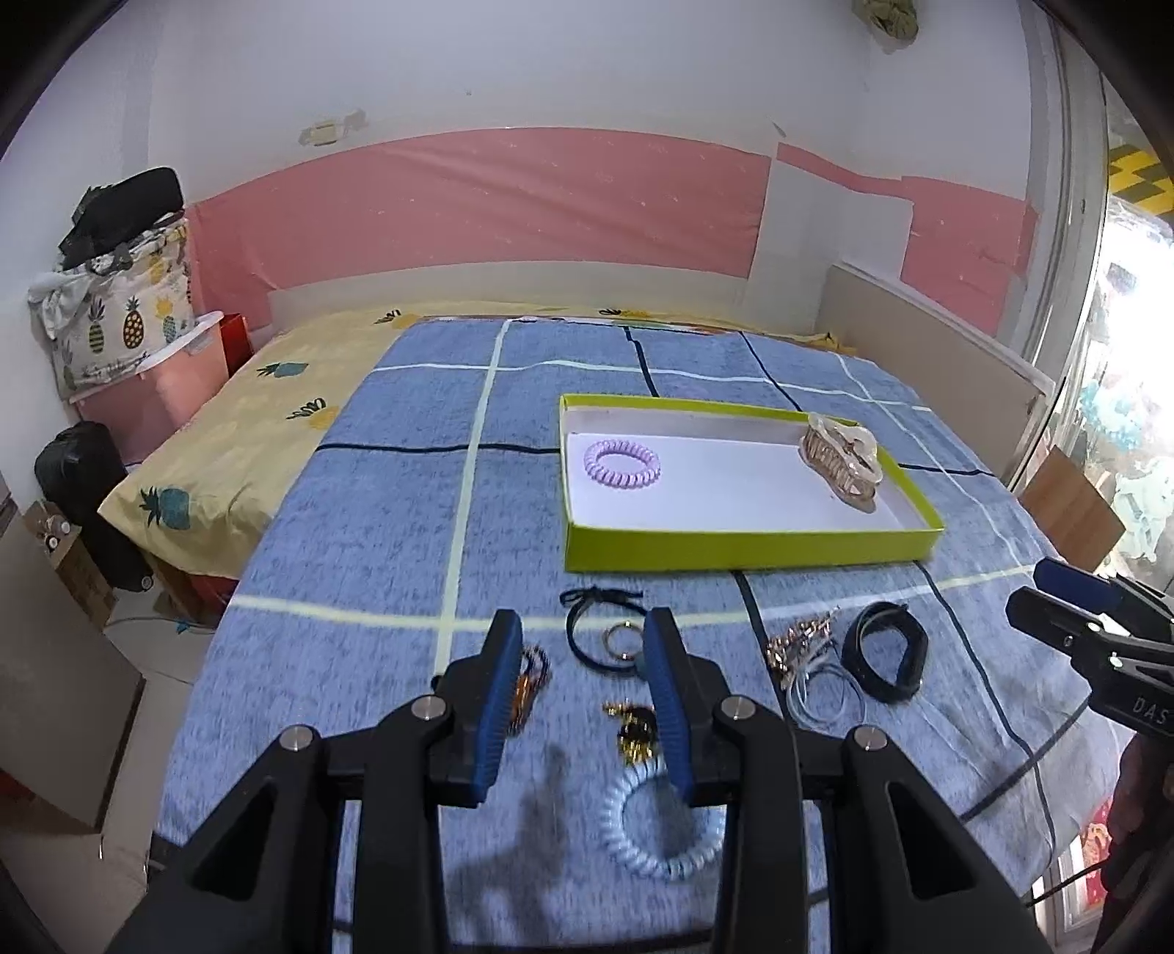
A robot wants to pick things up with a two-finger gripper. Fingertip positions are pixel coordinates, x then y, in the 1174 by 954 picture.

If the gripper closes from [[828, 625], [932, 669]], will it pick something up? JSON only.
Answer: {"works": true}

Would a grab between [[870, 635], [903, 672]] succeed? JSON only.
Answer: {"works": false, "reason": "too_narrow"}

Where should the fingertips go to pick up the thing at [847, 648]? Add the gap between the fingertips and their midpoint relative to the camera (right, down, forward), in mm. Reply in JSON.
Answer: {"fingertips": [[842, 608], [929, 699]], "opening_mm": 81, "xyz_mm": [174, 85, 202]}

